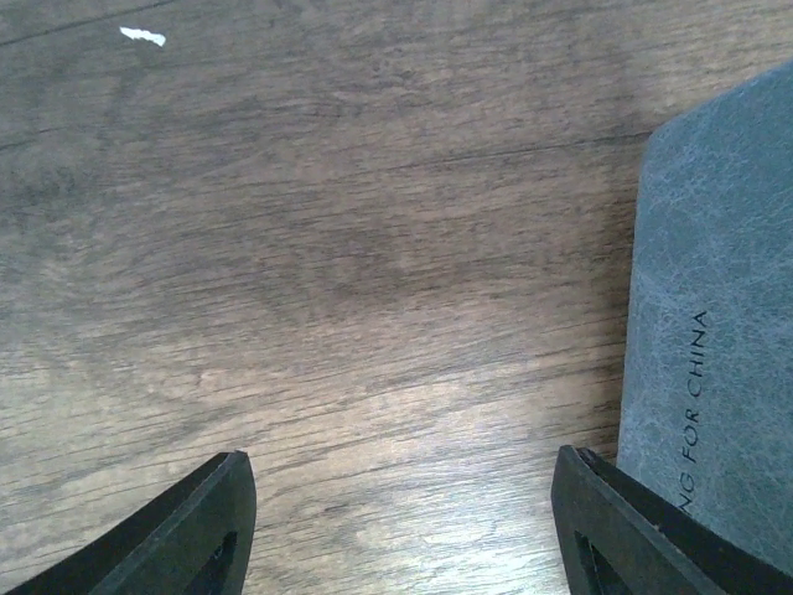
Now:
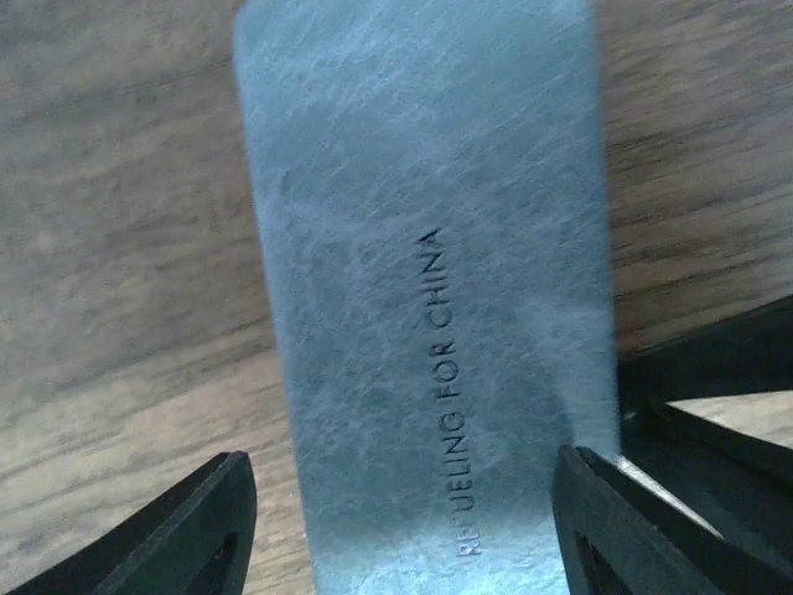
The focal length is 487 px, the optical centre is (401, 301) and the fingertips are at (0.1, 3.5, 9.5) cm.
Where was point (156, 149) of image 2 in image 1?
[512, 202]
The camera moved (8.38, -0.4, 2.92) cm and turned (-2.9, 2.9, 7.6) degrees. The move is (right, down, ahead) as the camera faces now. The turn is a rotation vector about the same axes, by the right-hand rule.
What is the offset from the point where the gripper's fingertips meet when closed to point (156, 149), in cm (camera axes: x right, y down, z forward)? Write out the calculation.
In image 1: (512, 202)
Lens distortion: small
Corrected for the turn = (512, 202) rotated by (2.9, -2.9, -7.6) degrees = (472, 165)
Shift in x = 472 − 156 = 316 px
Pixels from centre = 472 − 401 = 71 px
Depth = (focal length × move right − pixels from centre × move ahead) ÷ shift = (487 × 8.38 − 71 × 2.92) ÷ 316 = (4081.06 − 207.32) ÷ 316 = 3873.74 ÷ 316 = 12.3 cm
Right of the camera = (x − centre x) × depth ÷ focal length = (156 − 401) × 12.3 ÷ 487 = -6.2 cm
Down from the camera = (y − centre y) × depth ÷ focal length = (149 − 301) × 12.3 ÷ 487 = -3.8 cm
Offset = (right, down, depth) − fingertips = (-6.2, -3.8, 12.3) − (0.1, 3.5, 9.5) = (-6.3, -7.3, 2.8) cm
Between the fingers? no
